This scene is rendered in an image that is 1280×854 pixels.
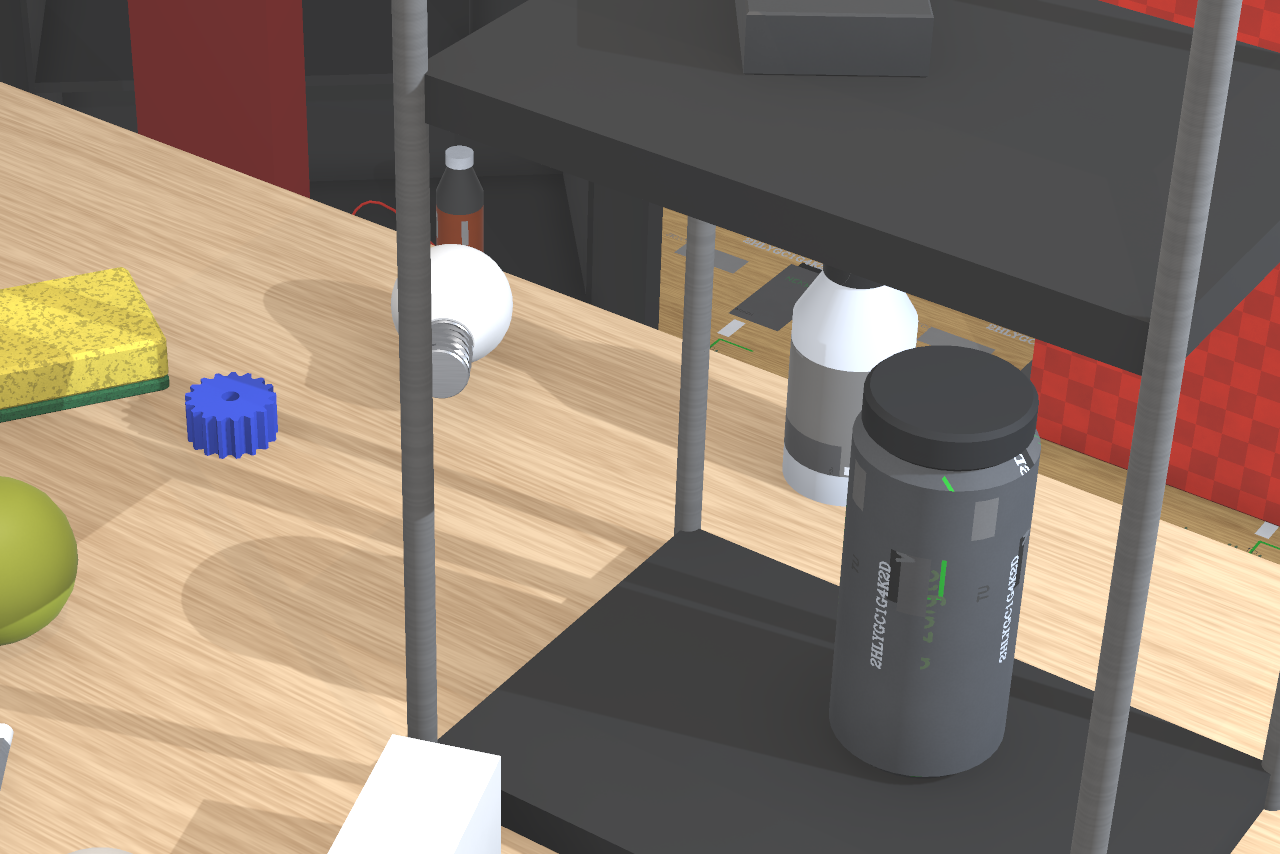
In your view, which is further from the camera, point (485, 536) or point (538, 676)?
point (485, 536)

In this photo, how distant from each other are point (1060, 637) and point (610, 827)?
0.23 meters

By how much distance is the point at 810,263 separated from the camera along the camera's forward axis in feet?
10.45

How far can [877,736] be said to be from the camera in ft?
3.35

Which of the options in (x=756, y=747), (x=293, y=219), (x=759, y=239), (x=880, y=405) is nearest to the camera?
(x=759, y=239)

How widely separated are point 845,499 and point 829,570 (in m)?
0.05

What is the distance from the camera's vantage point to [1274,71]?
0.90 m

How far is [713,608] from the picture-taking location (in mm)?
1113

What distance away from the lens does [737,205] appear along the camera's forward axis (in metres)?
0.83

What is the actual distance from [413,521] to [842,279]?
0.26 meters

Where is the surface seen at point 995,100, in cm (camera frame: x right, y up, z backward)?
(10.9, 10.0, -87.7)

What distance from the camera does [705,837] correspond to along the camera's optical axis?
1.00 m

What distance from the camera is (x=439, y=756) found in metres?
0.99

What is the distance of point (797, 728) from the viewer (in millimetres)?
1053

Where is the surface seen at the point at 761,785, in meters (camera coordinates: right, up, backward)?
(0.044, -0.129, -1.026)

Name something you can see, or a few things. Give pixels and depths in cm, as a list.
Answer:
- gear (231, 415): 121.2 cm

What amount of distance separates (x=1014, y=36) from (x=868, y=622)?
0.704 ft
